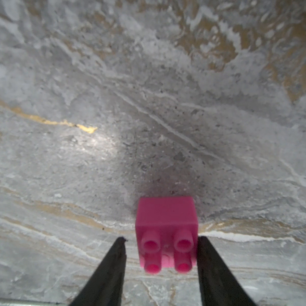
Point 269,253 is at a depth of 0.118 m.
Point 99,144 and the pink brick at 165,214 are 0.048 m apart.
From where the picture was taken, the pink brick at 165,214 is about 0.089 m away.
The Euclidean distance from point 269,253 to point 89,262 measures 0.130 m.
